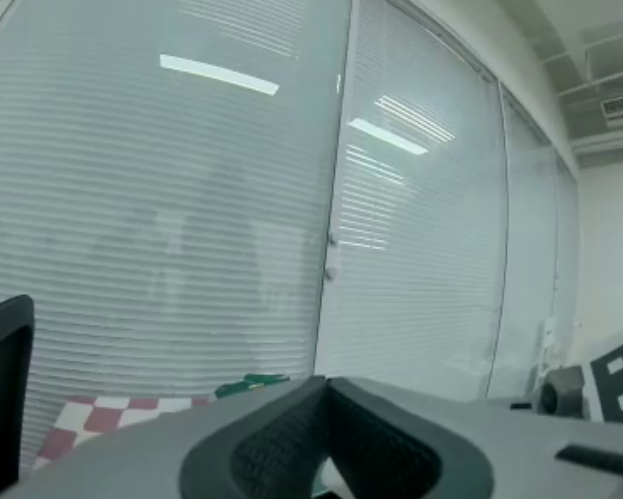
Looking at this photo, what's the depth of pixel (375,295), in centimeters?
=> 79 cm.
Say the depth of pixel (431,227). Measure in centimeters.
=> 92 cm.
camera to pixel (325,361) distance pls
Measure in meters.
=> 0.71 m.
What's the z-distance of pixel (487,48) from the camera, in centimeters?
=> 132 cm.
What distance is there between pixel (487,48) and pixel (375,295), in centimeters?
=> 198 cm.
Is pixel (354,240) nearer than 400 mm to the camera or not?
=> No.
